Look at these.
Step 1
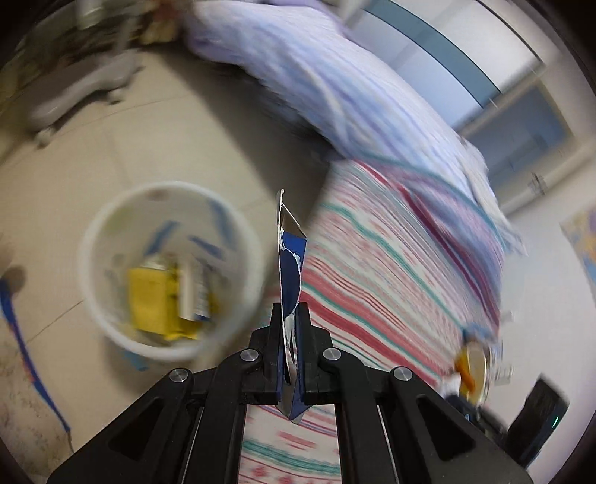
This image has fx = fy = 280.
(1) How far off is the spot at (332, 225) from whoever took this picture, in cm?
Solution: 32.4 centimeters
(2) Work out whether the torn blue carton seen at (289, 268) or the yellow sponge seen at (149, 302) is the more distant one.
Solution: the yellow sponge
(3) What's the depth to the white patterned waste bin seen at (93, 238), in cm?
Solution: 17.8 centimeters
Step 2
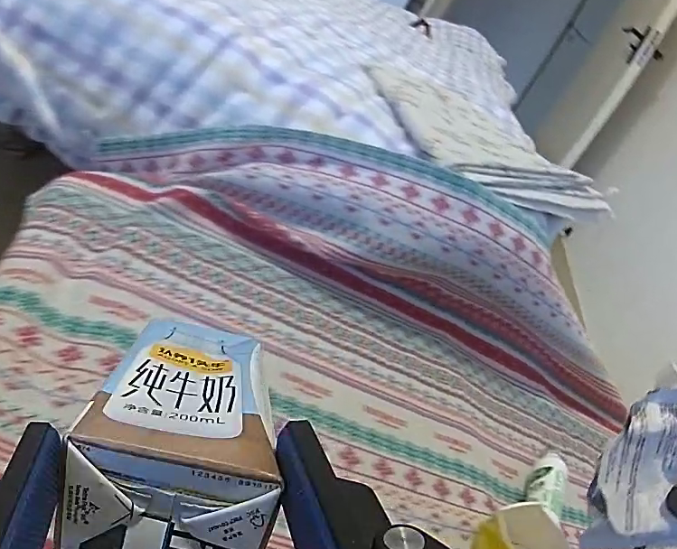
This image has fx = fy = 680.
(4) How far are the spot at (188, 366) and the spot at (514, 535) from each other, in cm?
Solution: 32.8 centimeters
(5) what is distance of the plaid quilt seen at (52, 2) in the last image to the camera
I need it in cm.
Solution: 53.6 centimeters
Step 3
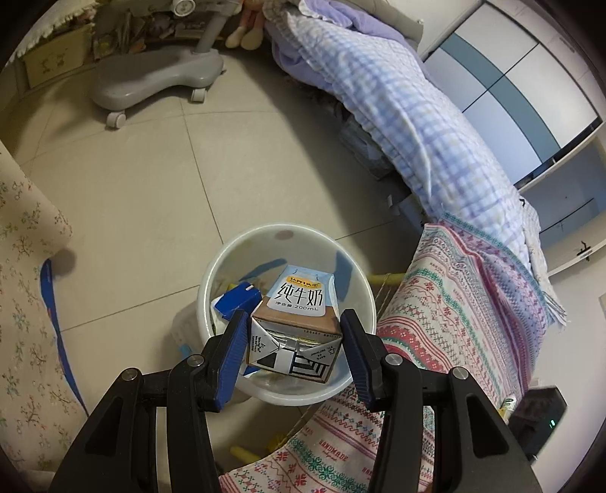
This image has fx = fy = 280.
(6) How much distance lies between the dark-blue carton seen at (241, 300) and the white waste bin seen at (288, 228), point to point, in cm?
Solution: 10.1 centimeters
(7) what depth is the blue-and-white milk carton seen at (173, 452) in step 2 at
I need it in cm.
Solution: 9.2 centimeters
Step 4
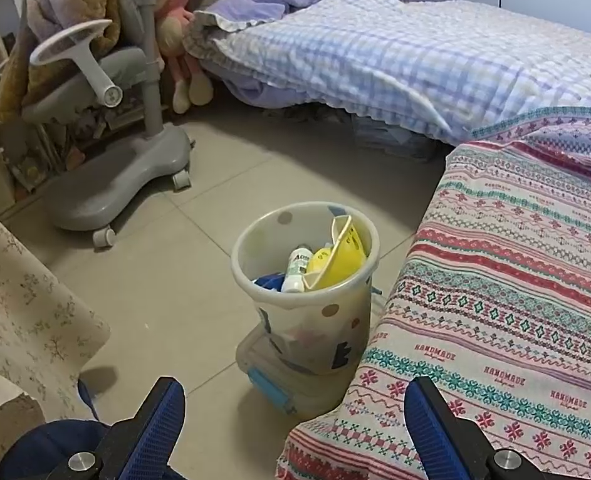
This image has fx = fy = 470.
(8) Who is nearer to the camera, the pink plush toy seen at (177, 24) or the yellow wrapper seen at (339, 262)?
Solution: the yellow wrapper
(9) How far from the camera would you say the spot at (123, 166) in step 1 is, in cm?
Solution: 53.1 centimeters
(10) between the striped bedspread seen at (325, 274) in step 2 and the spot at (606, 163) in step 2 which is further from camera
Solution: the spot at (606, 163) in step 2
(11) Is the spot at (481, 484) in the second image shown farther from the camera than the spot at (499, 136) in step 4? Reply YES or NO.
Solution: NO
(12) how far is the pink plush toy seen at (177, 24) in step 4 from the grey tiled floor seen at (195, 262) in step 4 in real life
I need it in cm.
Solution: 99.3 centimeters
